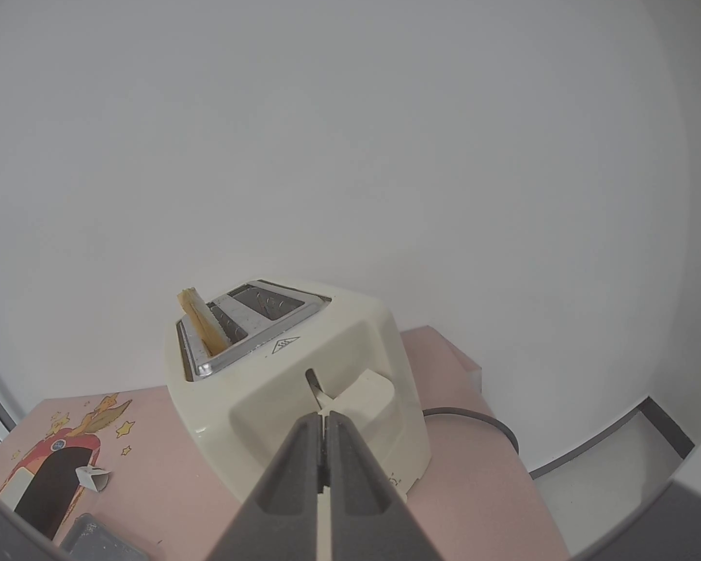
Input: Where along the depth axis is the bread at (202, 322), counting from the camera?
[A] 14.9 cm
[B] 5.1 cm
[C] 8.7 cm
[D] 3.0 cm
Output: A
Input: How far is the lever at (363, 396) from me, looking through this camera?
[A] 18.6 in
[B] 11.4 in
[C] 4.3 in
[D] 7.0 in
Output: C
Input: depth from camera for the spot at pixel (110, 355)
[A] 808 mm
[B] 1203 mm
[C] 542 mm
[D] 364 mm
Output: D
